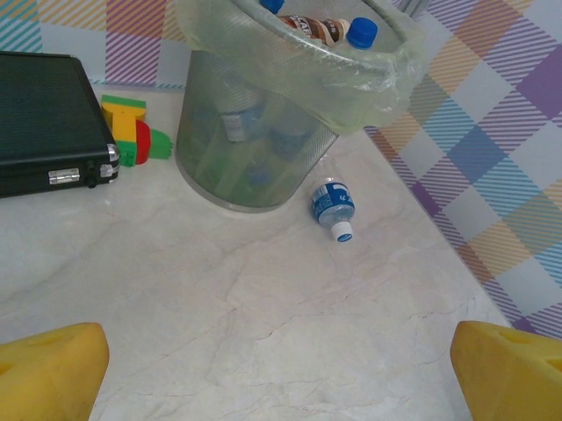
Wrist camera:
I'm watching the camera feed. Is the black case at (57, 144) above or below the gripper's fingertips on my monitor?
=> Above.
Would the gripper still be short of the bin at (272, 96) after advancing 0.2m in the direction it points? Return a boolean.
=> True
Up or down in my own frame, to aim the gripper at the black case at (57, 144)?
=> Down.
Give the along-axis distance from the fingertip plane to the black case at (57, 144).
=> 0.325m.
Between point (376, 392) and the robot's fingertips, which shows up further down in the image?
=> Point (376, 392).
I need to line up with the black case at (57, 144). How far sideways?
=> Left: 0.255m.
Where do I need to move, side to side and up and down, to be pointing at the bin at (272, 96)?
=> Left: 0.004m, up: 0.023m.
